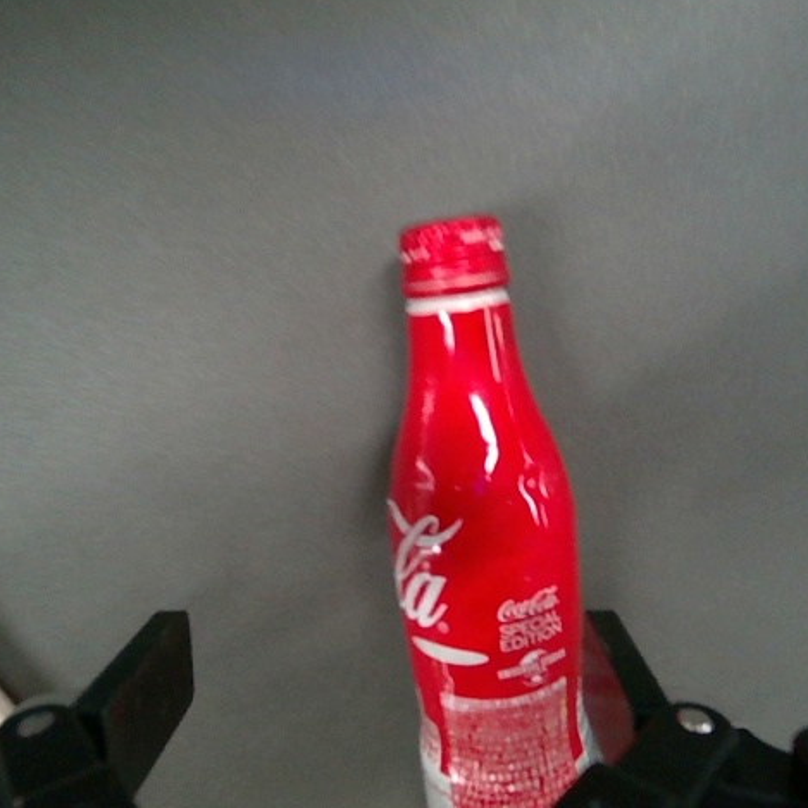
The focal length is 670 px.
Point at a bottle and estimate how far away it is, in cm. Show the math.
Position in the image: (479, 507)
Edges: (390, 523), (572, 506)
Span in pixels = √((572 − 390)² + (523 − 506)²) = 183 px
True span ≈ 4.8 cm
Distance from the camera = focal length × true span / span in pixels = 670 × 4.8 / 183 = 17.6 cm
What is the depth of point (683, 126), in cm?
19.3
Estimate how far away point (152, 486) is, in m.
0.21
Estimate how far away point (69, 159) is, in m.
0.19
